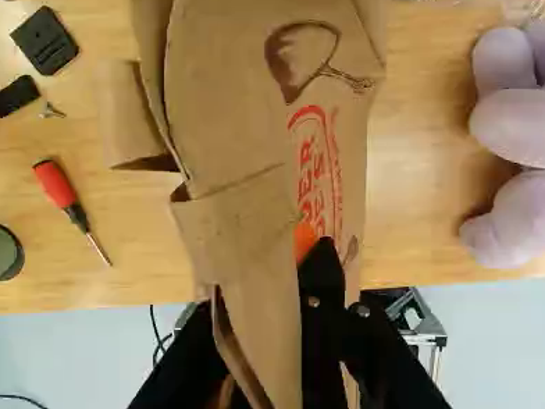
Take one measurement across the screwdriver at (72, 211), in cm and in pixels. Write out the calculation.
True span ≈ 16.0 cm
Endpoints: (42, 161), (104, 262)
Span in pixels = sqrt((104 - 42)^2 + (262 - 161)^2) = 119 px
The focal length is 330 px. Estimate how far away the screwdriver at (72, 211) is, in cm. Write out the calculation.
Depth = focal length * true span / span in pixels = 330 * 16.0 / 119 = 44.4 cm
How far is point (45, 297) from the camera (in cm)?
49.4
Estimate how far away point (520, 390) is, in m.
1.28
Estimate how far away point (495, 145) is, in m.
0.35
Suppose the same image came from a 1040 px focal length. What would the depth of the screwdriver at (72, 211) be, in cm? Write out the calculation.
Depth = focal length * true span / span in pixels = 1040 * 16.0 / 119 = 139.8 cm
